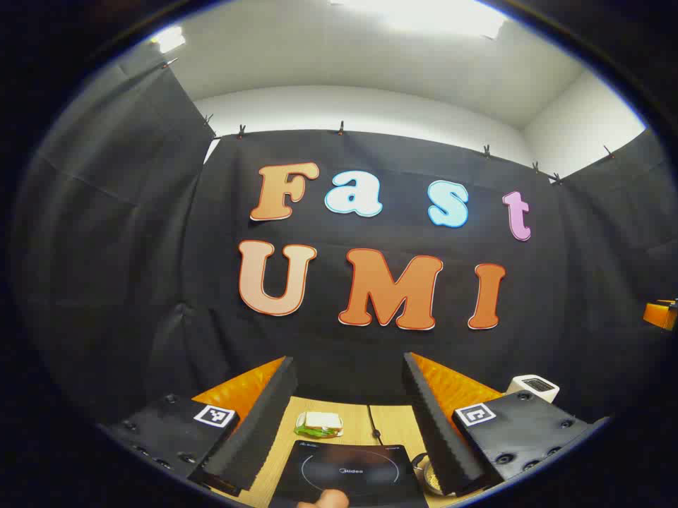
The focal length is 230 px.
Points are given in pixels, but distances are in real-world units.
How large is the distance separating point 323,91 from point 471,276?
1.91 m

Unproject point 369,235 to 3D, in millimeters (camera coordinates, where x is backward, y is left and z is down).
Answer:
(-870, -119, -83)

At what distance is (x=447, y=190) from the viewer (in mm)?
907

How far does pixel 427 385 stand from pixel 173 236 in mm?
1049

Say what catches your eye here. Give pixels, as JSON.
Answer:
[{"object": "induction cooktop", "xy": [351, 474]}]

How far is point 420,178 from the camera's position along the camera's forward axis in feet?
3.06

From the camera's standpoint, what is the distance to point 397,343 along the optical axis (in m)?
0.77

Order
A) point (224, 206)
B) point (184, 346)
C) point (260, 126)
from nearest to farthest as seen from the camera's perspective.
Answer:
point (184, 346) → point (224, 206) → point (260, 126)

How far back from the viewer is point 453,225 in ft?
2.82

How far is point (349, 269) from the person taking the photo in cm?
83.8

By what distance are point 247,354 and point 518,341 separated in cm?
121.9

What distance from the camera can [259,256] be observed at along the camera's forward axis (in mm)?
882

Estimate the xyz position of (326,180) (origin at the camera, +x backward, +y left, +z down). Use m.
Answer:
(-0.959, 0.056, -0.370)

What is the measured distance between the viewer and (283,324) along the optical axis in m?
0.81

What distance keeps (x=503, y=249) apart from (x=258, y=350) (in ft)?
3.83

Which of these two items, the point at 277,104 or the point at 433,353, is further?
the point at 277,104

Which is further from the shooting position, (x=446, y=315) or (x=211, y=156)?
(x=211, y=156)

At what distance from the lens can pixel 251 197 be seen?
38.12 inches
